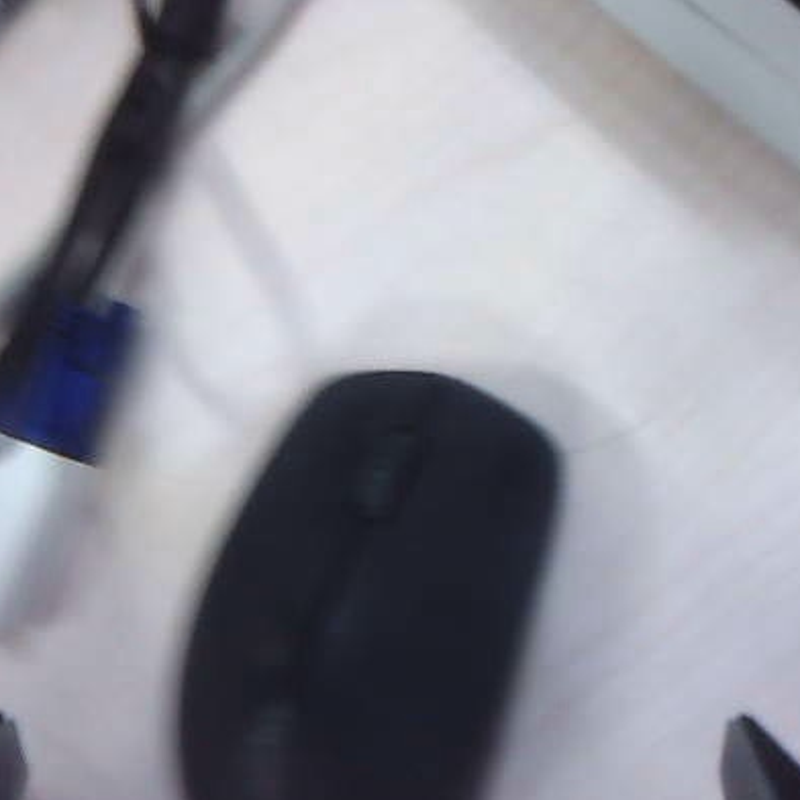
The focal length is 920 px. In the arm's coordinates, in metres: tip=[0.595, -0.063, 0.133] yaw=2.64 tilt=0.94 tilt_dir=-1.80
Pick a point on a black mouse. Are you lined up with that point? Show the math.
Black mouse: at (354, 645)
Going straight down, the gripper lands at: (563, 735)
Offset right in the image ≈ -0.026 m
Offset up in the image ≈ 0.013 m
Image right, in the arm's axes = (cos(yaw), sin(yaw)) = (cos(2.64), sin(2.64)) = (-0.877, 0.481)
Image up, in the arm's axes = (-sin(yaw), cos(yaw)) = (-0.481, -0.877)
Move = offset right · image right + offset up · image up = -0.026 · (-0.877, 0.481) + 0.013 · (-0.481, -0.877) = (0.017, -0.024) m
New position = tip + move = (0.595, -0.063) + (0.017, -0.024) = (0.612, -0.087) m
Length of the move = √(0.017² + (-0.024)²) = 0.029 m
Lined up (within 0.02 m)? 0.029 ≥ 0.02, so no
